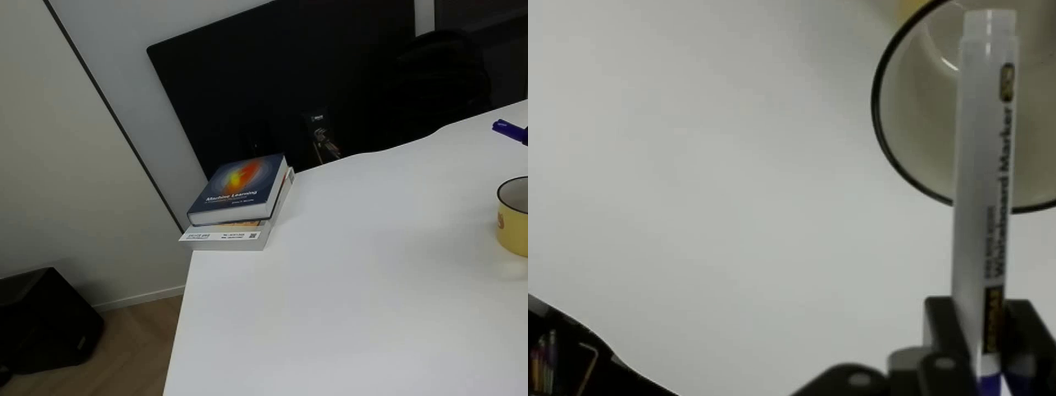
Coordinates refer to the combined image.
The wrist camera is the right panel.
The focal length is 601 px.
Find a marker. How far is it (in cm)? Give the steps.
Position in the image: (986, 176)
Endpoints: (954, 194), (1011, 196)
Span in the image = sqrt((1011 - 954)^2 + (196 - 194)^2) = 57 px
Physical span: about 1.4 cm
Distance from the camera = focal length * physical span / span in the image = 601 * 1.4 / 57 = 14.8 cm
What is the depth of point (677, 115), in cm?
33.5
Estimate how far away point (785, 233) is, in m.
0.399
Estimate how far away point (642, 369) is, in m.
0.572
